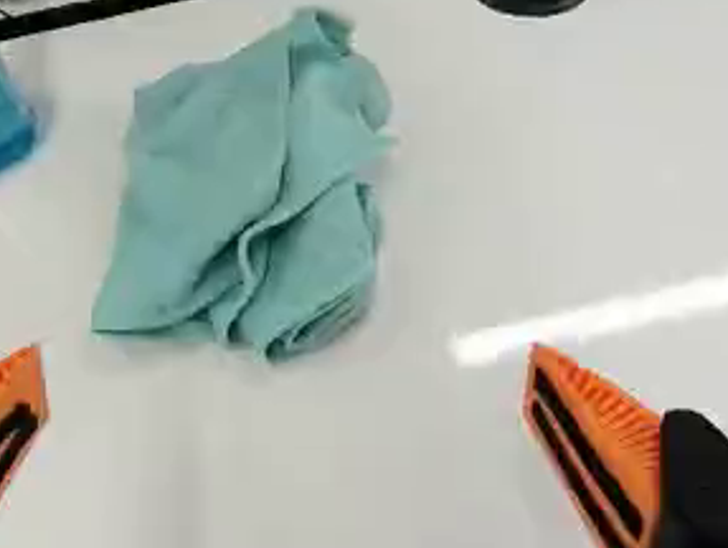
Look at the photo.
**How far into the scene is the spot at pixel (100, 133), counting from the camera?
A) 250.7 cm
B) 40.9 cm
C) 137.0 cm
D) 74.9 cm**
B

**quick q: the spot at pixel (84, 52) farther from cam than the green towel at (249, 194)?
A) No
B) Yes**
B

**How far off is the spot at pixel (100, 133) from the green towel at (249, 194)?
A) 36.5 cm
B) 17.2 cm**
B

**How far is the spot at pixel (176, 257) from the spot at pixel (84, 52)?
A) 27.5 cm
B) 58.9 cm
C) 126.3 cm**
A

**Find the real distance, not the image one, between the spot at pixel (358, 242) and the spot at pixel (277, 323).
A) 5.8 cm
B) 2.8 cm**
A

